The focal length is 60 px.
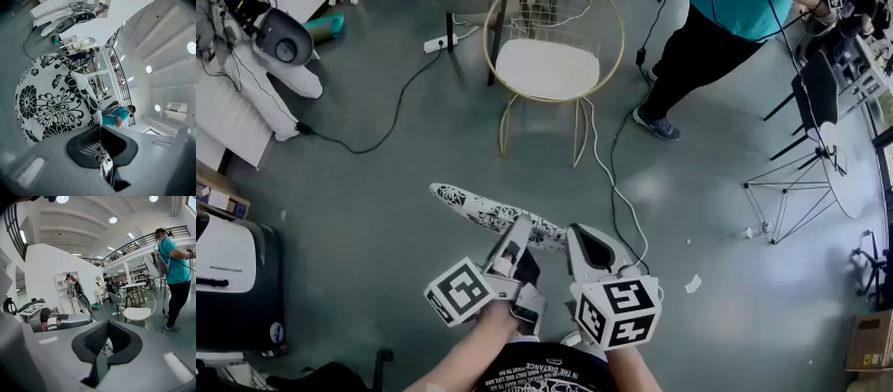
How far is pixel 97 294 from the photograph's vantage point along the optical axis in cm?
287.4

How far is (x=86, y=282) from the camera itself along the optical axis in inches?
107.43

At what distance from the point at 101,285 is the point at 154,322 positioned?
2.815 m

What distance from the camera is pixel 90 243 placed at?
490.4 centimetres

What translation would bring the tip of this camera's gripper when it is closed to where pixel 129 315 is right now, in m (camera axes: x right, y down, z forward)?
(0.399, 0.239, 0.563)

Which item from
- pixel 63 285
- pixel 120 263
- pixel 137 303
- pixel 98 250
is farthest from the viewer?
pixel 98 250

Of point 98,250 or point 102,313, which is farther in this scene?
point 98,250

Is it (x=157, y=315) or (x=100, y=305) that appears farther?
(x=100, y=305)

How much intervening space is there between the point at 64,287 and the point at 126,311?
2186 mm

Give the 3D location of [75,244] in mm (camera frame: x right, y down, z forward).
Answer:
(-2480, -4870, 4657)

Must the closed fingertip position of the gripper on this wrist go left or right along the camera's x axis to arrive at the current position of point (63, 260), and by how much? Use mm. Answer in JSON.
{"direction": "left", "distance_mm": 1528}

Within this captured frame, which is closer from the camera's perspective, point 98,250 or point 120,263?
point 120,263

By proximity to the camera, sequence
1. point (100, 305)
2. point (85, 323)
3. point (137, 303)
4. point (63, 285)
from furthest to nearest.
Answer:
point (100, 305)
point (63, 285)
point (137, 303)
point (85, 323)

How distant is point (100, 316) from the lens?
1756 millimetres

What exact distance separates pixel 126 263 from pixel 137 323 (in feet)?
13.009

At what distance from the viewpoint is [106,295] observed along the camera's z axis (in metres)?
3.101

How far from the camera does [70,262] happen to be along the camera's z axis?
2305mm

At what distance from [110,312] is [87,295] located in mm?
1384

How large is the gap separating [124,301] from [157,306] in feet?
3.624

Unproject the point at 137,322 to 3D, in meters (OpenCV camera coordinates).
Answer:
(0.829, 0.632, 0.990)

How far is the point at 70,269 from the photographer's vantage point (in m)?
2.282

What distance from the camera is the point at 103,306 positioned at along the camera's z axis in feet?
8.247

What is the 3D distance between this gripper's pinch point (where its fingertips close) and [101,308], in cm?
235.9

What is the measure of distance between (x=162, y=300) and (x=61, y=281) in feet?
11.948

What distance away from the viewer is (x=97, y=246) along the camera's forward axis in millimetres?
5221

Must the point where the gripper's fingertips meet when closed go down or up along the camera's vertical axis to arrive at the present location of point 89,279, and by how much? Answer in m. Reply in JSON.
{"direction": "up", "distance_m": 0.765}

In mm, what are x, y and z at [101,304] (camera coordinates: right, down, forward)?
(190, 515, 2796)
